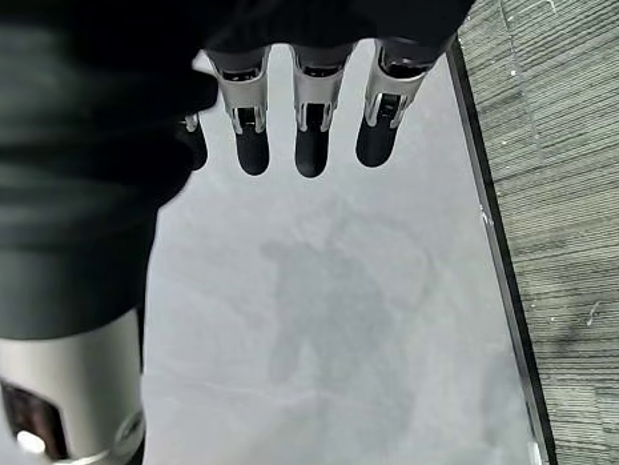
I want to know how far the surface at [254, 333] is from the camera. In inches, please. About 13.1 inches from the camera.
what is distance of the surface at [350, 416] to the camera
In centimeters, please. Close to 39.1 centimeters.
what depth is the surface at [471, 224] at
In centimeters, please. The camera is 65.4 centimeters from the surface at [471, 224].
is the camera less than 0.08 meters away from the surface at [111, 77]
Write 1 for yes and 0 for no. 1
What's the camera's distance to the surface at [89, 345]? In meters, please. The camera is 0.063 meters from the surface at [89, 345].
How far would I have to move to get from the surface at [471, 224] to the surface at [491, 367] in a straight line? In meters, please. I'd say 0.207 meters.
